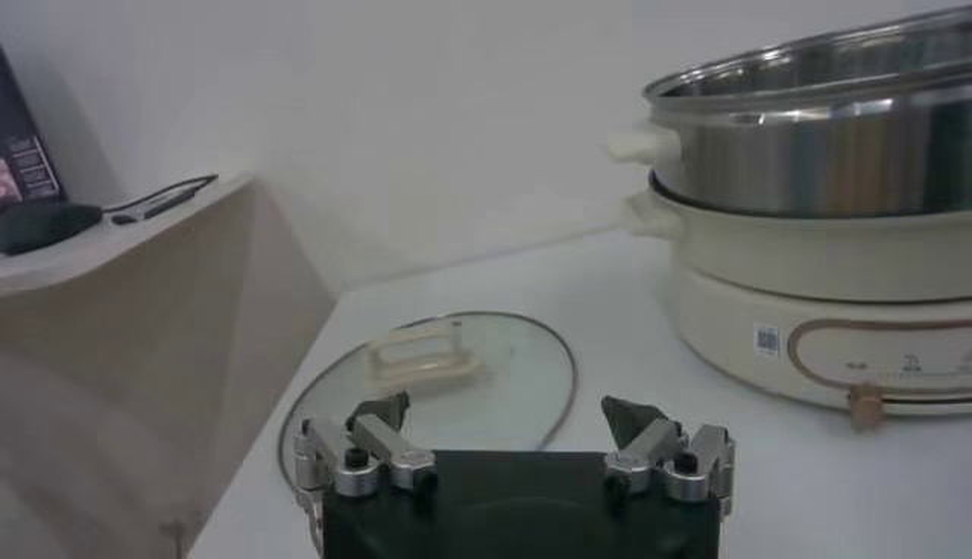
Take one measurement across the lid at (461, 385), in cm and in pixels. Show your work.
Physical span ≈ 28.8 cm
Edges: (290, 411), (576, 369)
Span in the image = √((576 - 290)² + (411 - 369)²) = 289 px
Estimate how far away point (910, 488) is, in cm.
28.6
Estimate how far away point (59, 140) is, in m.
0.71
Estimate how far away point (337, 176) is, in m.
0.72
